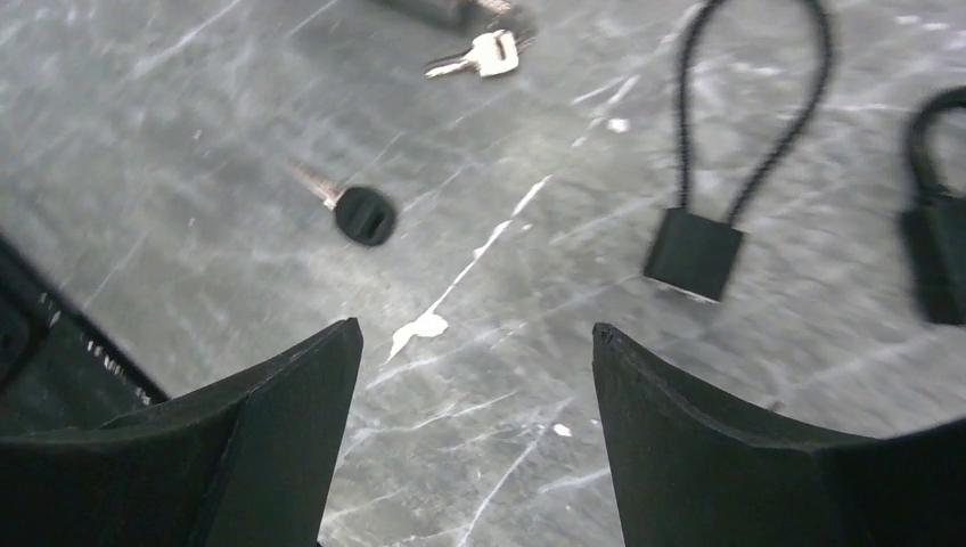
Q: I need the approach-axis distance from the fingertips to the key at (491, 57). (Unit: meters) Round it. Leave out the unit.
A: 0.14
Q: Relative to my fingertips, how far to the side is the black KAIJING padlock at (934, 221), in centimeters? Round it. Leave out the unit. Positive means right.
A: 17
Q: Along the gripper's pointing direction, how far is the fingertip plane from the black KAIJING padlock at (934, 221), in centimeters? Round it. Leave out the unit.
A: 5
